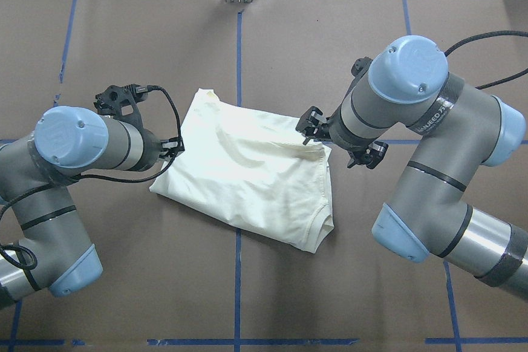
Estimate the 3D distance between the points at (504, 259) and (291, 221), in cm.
38.7
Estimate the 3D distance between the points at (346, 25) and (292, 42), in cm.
14.7
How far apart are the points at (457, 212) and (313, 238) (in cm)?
32.6
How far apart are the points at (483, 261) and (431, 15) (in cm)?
75.2
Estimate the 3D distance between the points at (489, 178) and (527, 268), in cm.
44.4
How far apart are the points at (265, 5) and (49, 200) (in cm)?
72.5
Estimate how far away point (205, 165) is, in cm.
85.5
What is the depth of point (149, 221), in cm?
83.3
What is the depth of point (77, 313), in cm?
76.7
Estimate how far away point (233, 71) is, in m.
0.968
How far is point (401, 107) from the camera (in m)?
0.500
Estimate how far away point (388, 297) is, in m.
0.789
